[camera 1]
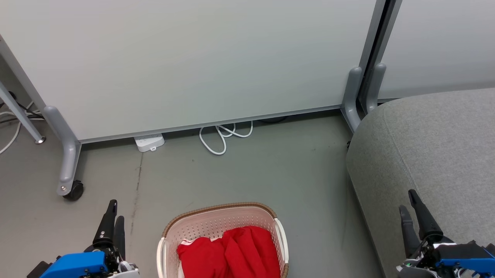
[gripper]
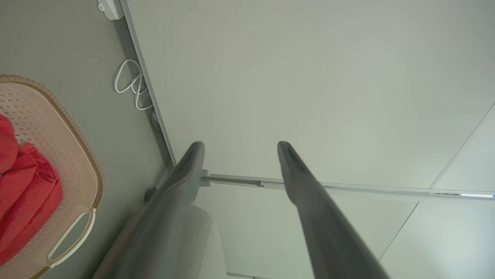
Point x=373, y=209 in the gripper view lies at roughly 928 millimetres from the camera.
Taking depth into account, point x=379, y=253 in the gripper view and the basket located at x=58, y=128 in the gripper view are 1590 millimetres apart.
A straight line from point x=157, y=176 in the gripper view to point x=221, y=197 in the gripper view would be 350 millimetres long.
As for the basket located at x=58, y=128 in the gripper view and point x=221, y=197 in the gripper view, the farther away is point x=221, y=197 in the gripper view.
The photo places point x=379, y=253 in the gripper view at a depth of 1124 millimetres.
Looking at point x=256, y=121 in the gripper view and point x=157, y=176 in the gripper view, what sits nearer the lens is point x=256, y=121 in the gripper view.
